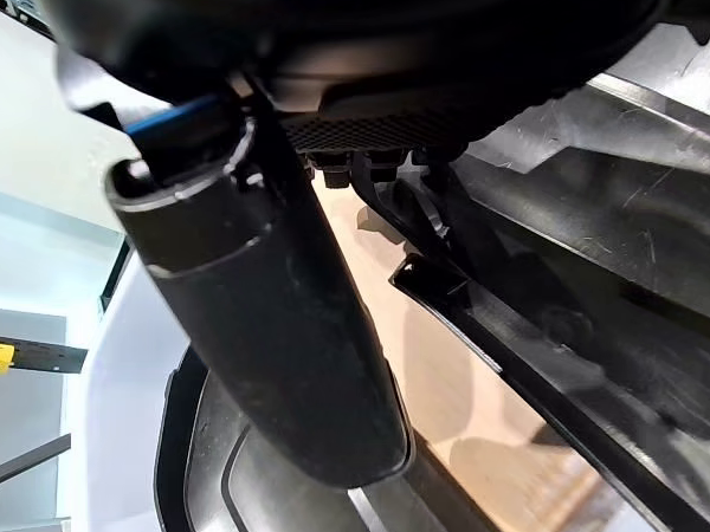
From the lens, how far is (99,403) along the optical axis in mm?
259

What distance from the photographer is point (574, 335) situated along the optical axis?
11.6 centimetres

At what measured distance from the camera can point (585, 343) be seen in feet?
0.375

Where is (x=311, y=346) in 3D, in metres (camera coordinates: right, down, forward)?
(-0.008, 0.015, 0.065)

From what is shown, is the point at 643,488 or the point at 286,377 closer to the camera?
the point at 286,377

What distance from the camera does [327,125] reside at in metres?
0.067

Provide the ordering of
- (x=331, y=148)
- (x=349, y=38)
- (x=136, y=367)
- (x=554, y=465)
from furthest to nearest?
(x=136, y=367) → (x=554, y=465) → (x=331, y=148) → (x=349, y=38)

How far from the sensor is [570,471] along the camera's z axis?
11.1 centimetres

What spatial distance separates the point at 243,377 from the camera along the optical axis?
6.5 cm

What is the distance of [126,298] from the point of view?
0.249m

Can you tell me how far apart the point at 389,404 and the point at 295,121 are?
0.202 ft

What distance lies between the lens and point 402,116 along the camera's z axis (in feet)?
0.211

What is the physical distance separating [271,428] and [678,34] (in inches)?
7.43

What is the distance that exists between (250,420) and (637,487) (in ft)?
0.343

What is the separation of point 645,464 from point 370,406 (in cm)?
8.3

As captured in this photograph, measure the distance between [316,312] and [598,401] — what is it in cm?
9.6

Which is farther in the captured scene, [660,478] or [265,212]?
[660,478]

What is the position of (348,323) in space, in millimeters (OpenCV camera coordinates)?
(-1, 11, 67)

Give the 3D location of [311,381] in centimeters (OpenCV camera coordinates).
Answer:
(-0.8, 2.2, 6.8)

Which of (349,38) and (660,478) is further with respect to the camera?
(660,478)

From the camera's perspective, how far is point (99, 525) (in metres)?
0.244

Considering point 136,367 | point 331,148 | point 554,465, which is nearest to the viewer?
point 331,148

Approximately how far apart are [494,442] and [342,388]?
83mm
